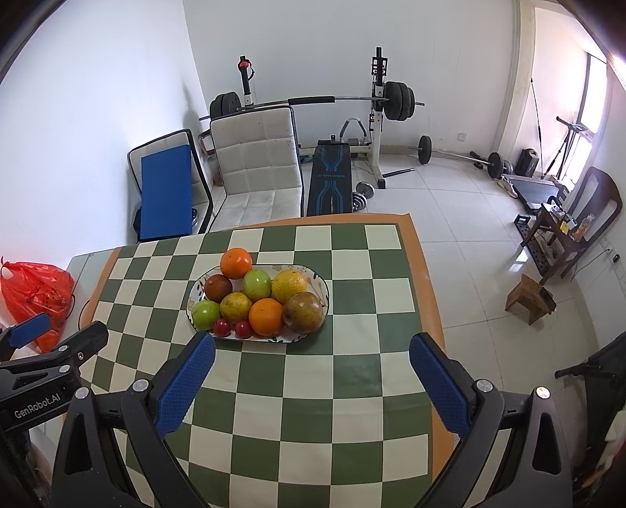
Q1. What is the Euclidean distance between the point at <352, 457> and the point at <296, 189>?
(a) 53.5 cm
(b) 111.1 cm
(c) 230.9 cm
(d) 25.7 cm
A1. (b) 111.1 cm

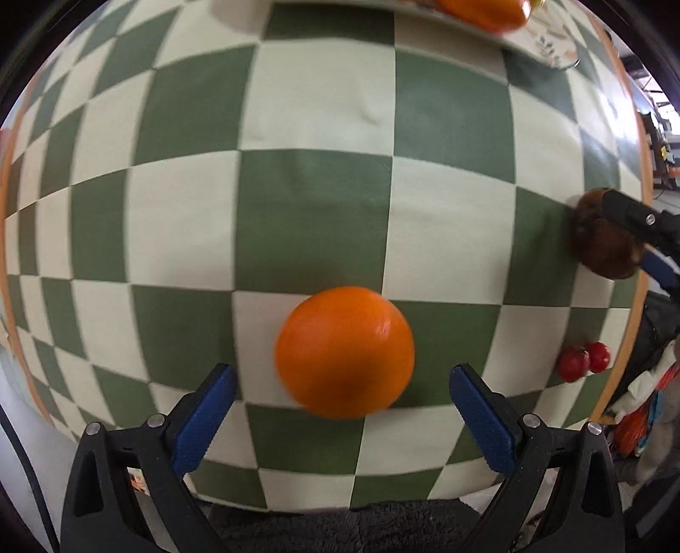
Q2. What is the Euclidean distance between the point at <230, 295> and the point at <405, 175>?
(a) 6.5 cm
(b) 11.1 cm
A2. (b) 11.1 cm

